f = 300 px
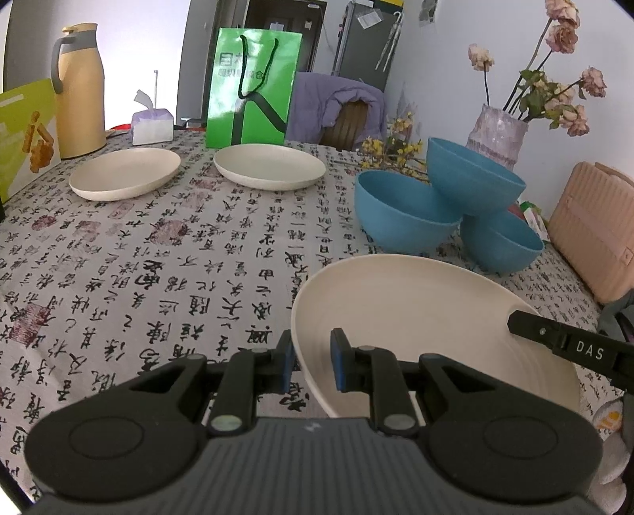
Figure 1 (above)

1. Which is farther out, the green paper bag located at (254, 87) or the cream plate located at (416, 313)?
The green paper bag
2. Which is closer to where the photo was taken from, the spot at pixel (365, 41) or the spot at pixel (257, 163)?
The spot at pixel (257, 163)
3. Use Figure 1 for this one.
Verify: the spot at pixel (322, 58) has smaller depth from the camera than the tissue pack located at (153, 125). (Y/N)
N
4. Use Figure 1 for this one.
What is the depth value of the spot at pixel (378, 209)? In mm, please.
343 mm
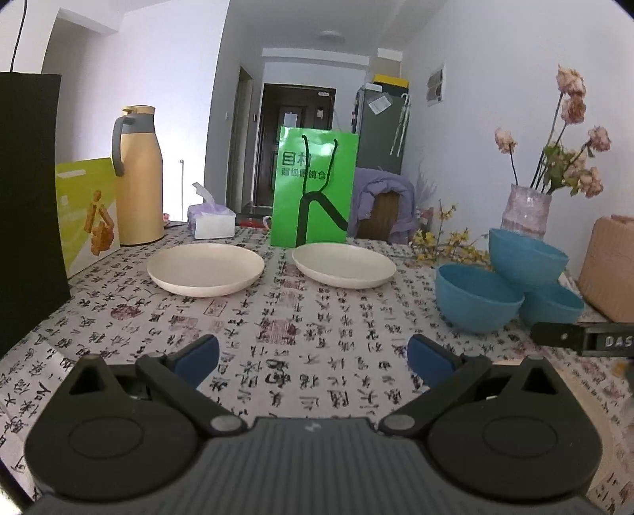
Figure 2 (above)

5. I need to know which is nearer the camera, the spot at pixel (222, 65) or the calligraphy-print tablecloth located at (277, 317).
The calligraphy-print tablecloth located at (277, 317)
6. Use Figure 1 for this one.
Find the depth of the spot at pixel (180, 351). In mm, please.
221 mm
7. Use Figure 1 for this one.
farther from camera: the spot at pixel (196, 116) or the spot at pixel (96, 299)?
The spot at pixel (196, 116)
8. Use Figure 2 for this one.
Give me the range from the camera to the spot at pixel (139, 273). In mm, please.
483 mm
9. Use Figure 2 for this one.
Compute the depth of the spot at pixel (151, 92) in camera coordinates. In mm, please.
2474 mm
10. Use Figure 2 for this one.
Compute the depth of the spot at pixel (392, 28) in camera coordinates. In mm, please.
2643 mm
